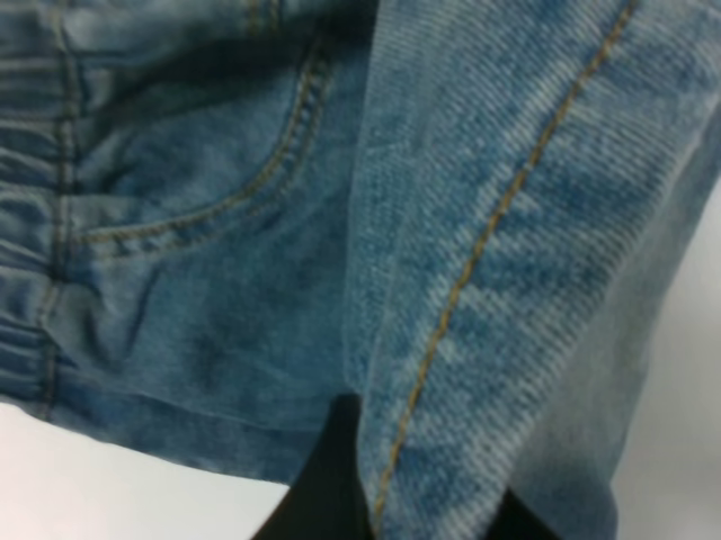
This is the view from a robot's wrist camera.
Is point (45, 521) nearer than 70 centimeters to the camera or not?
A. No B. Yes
B
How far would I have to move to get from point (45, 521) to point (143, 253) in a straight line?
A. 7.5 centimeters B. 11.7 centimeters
B
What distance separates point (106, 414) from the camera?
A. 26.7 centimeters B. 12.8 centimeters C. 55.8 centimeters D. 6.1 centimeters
A
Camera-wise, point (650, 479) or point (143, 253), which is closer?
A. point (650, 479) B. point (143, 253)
B
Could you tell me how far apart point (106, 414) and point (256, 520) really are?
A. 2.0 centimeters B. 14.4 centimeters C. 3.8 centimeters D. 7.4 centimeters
D
